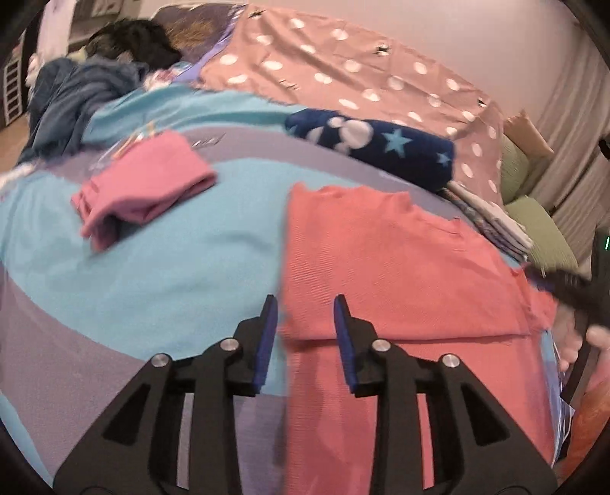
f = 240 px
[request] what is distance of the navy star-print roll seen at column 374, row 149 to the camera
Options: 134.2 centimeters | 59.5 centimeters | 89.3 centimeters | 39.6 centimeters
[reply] 39.6 centimeters
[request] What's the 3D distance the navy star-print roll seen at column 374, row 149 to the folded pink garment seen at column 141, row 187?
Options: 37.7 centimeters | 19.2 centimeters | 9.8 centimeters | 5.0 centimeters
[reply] 37.7 centimeters
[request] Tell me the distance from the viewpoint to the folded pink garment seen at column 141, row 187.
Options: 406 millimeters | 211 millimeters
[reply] 211 millimeters
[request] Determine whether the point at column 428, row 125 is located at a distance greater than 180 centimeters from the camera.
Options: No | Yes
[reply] No
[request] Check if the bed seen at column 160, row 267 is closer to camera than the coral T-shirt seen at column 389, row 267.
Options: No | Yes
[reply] Yes
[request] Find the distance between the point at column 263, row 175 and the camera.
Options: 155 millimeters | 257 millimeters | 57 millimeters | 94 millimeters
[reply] 257 millimeters
